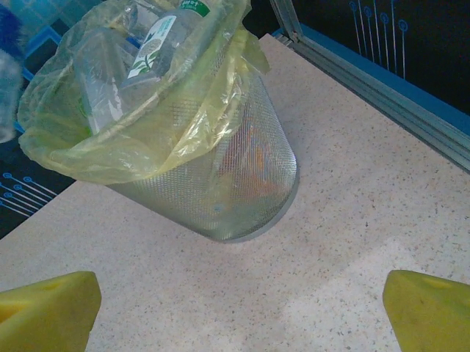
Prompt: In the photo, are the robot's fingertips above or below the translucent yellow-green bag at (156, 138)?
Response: below

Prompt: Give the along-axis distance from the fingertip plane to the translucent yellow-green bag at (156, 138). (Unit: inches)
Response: 6.0 inches

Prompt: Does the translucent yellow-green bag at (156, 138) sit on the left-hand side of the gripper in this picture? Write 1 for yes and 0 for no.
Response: 1

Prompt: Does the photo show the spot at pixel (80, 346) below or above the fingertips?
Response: below

